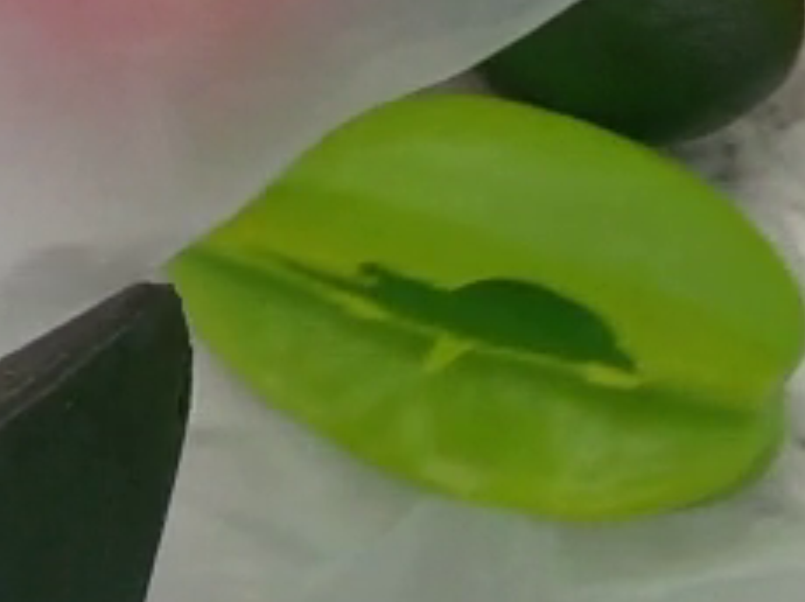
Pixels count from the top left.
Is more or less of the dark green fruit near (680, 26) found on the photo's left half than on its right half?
less
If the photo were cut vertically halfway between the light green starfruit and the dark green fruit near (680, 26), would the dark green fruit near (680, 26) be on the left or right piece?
right
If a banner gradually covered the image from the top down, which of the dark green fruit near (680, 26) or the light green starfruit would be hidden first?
the dark green fruit
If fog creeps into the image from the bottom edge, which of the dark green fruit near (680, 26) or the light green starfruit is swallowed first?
the light green starfruit
